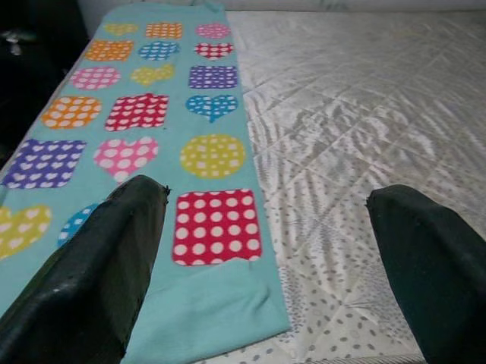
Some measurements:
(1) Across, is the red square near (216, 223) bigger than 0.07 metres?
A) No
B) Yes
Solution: B) Yes
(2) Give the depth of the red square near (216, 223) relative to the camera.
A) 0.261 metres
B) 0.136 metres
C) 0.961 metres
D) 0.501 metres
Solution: D) 0.501 metres
